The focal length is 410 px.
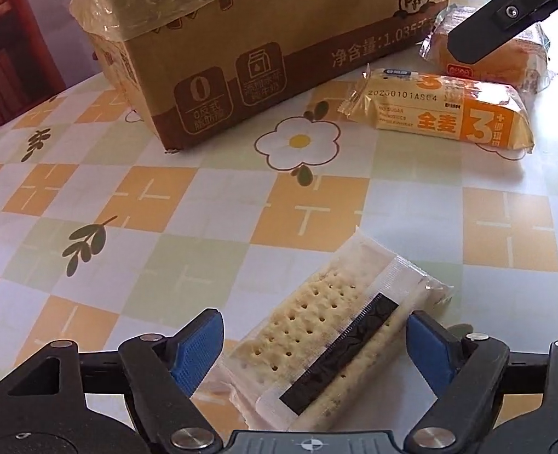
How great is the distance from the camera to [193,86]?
244mm

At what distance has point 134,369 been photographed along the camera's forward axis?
0.271 feet

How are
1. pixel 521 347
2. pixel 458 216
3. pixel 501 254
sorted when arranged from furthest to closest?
pixel 458 216 → pixel 501 254 → pixel 521 347

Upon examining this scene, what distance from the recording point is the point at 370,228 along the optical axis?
21.0cm

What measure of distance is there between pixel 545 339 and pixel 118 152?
0.985 feet

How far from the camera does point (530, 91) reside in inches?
10.15

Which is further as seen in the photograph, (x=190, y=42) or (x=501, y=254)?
(x=190, y=42)

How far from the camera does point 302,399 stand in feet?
0.420

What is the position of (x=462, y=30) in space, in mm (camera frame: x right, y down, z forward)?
(82, -89, 157)

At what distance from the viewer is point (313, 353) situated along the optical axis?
5.59 inches

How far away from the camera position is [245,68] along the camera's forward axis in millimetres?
256

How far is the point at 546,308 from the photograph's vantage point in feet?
0.528

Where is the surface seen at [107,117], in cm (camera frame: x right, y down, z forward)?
(-15.4, -9.5, 33.3)

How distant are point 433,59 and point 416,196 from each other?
0.418 feet

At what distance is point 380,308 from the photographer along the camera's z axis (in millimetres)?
152

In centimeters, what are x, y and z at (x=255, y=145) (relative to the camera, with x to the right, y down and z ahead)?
(-1.6, -5.4, 26.9)

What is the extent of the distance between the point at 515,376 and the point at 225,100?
23.7cm

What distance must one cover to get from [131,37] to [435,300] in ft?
0.675

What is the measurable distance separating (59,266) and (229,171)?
12.3cm

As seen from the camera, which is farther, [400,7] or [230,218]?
[400,7]

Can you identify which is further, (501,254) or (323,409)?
(501,254)

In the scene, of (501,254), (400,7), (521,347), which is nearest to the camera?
(521,347)

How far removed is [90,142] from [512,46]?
0.338 meters
